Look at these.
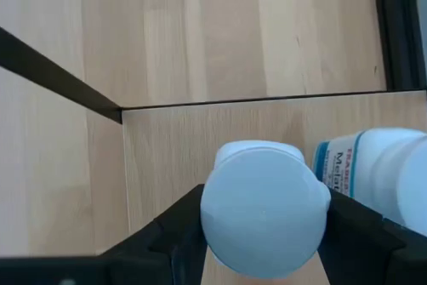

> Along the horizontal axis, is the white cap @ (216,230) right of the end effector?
no
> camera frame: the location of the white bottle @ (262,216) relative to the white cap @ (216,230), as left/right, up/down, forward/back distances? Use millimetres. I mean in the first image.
14 right, then 4 up, then 1 back
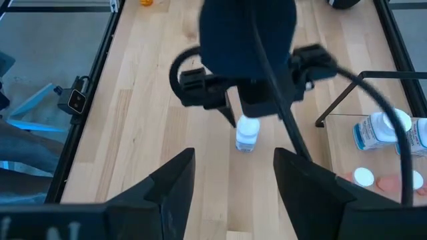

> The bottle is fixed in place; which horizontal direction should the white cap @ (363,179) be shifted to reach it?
left
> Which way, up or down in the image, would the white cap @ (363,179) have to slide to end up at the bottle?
up
